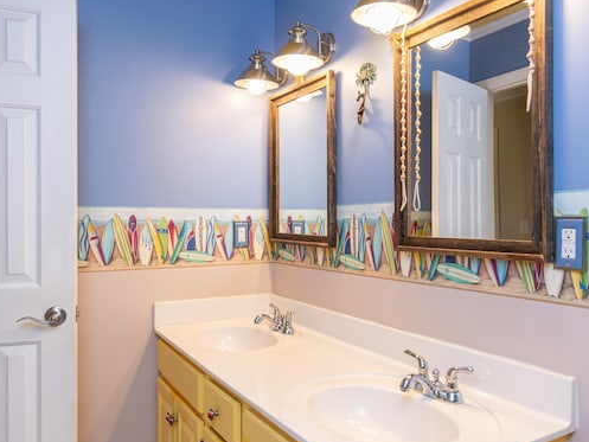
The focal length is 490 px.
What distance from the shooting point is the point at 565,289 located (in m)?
1.11

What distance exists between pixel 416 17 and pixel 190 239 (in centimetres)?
131

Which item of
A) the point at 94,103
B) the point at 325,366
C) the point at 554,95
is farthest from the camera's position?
the point at 94,103

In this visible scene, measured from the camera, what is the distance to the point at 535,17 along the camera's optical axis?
3.76 feet

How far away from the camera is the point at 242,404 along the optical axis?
137 cm

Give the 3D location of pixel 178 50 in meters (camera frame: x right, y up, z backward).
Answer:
(-0.50, 0.74, -2.20)

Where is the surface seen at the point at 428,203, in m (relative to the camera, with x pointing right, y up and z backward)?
(0.41, 0.05, -1.47)

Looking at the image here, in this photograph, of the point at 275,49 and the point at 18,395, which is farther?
the point at 275,49

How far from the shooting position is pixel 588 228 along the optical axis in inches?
41.5

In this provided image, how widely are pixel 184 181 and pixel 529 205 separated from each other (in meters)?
1.48

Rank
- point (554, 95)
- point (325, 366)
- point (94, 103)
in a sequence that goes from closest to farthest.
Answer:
point (554, 95) → point (325, 366) → point (94, 103)

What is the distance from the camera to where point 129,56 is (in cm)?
212

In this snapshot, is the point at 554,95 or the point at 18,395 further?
the point at 18,395

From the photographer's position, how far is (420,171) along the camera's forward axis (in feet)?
4.92

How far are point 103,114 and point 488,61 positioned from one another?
1.51 meters

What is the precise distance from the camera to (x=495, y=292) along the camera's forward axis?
127 centimetres

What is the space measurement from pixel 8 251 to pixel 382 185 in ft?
4.21

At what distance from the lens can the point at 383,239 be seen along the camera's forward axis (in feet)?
5.54

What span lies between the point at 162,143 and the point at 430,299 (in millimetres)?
1323

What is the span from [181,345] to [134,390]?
463mm

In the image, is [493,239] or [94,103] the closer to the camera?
[493,239]

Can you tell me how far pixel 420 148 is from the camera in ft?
4.92

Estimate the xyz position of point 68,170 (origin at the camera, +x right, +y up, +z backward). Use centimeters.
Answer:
(-79, 18, -178)
